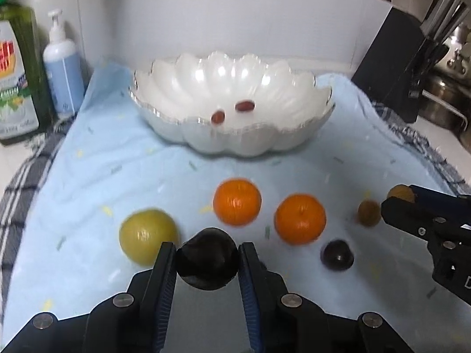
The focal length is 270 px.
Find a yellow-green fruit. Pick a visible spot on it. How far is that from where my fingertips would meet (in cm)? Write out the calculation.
Where the fingertips would meet: pixel (206, 251), depth ≈ 13.1 cm
Yellow-green fruit: pixel (144, 230), depth ≈ 19.5 cm
Forward = object depth − fingertip depth = 19.5 − 13.1 = 6.4 cm
Right of the fingertips ≈ -4.6 cm
Down from the fingertips ≈ 0.2 cm
Distance = √(forward² + right² + down²) = √(6.4² + (-4.6)² + 0.2²) = 7.9 cm
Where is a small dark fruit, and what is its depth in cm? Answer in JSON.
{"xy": [338, 258], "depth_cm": 20.3}
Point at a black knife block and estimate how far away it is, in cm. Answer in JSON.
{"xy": [385, 73], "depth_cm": 44.2}
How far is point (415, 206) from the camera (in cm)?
12.9
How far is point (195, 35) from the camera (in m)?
0.444
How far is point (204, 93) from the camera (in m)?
0.453
